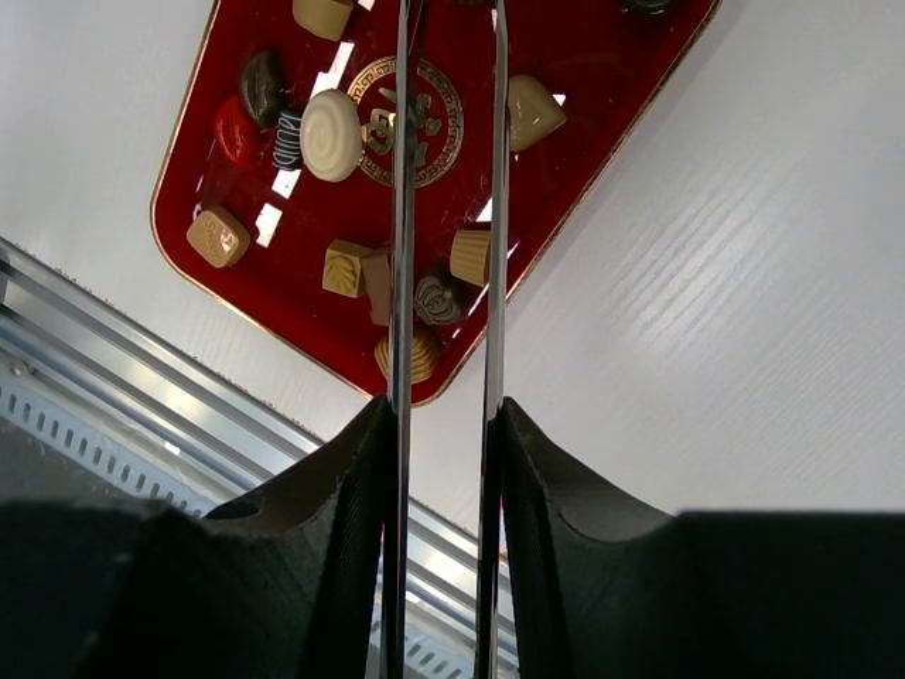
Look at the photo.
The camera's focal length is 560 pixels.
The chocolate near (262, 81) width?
~0.8 inches.
